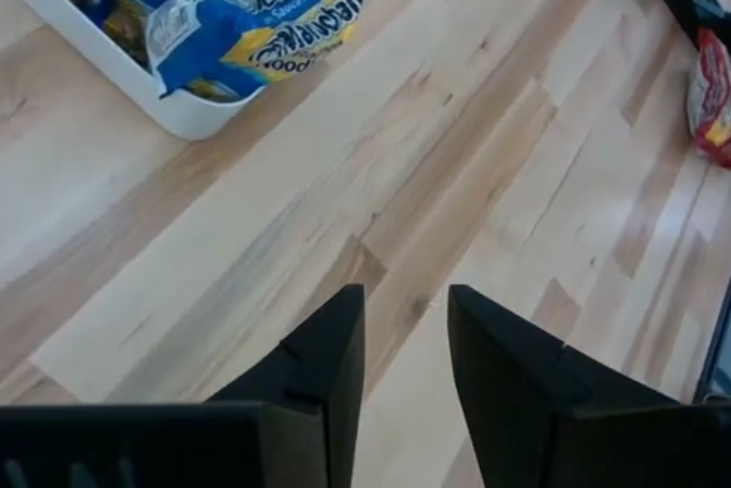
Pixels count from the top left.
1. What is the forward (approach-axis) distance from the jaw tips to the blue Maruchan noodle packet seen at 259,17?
approx. 0.137 meters
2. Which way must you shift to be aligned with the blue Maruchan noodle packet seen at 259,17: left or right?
left
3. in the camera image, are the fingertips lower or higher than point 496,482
higher
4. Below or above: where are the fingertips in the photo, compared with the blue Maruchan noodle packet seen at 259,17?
below
